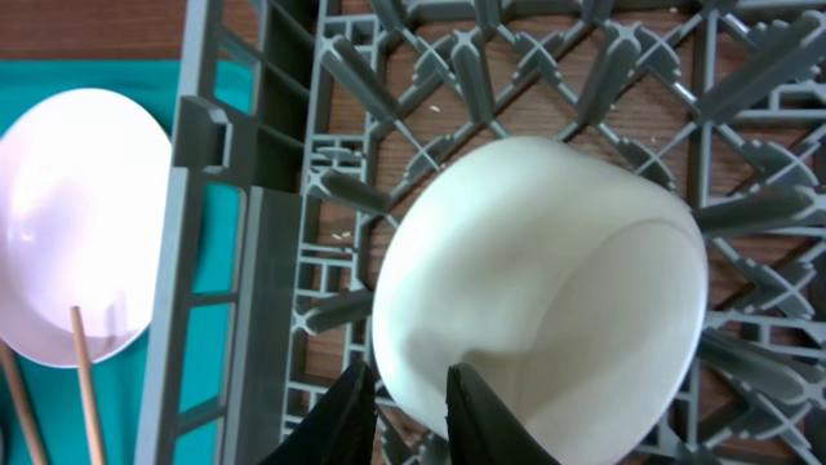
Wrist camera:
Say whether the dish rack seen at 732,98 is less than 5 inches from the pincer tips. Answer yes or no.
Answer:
No.
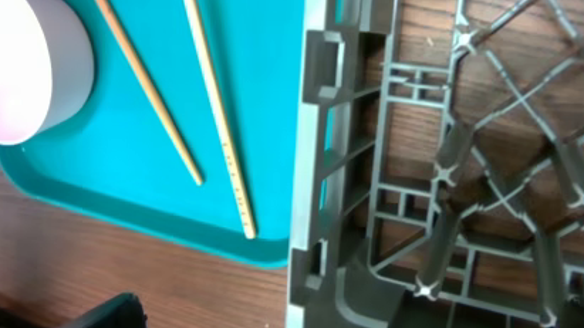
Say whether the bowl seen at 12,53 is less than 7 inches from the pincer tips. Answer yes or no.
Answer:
No.
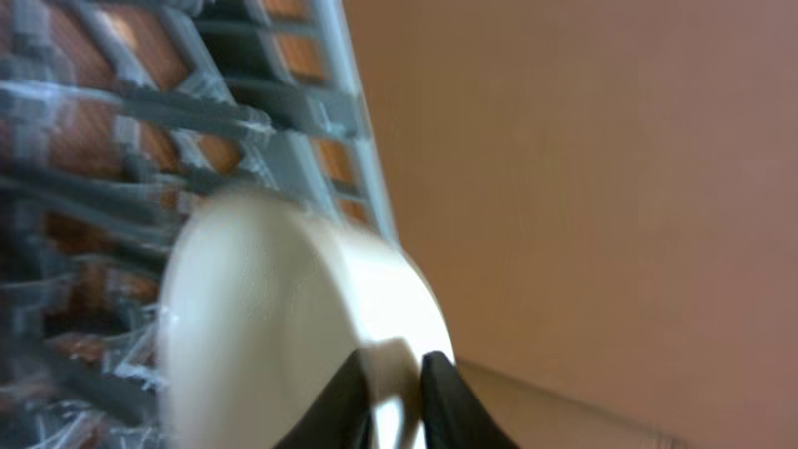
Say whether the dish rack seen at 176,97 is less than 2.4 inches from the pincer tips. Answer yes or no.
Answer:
No.
